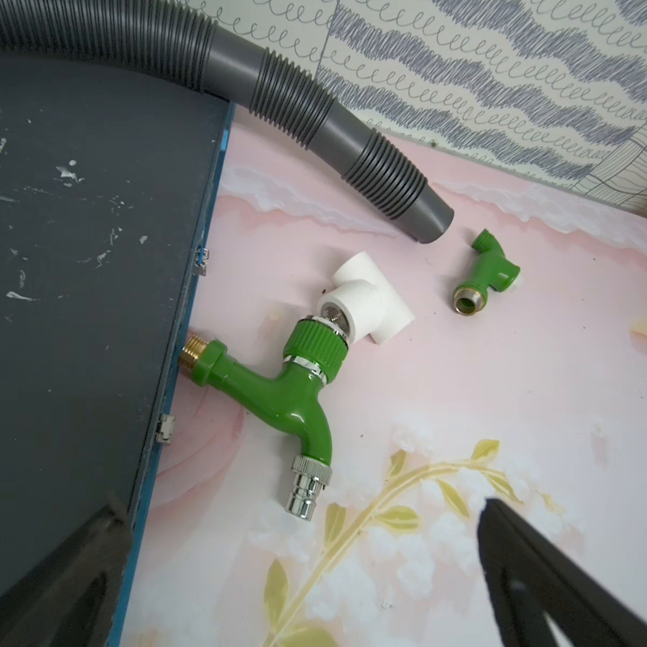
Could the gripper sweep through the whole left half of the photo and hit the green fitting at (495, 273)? No.
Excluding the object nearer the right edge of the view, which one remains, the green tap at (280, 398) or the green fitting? The green tap.
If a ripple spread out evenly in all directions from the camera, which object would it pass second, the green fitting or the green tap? The green fitting.
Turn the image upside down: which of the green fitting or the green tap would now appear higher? The green tap.
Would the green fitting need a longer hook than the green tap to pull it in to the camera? Yes.
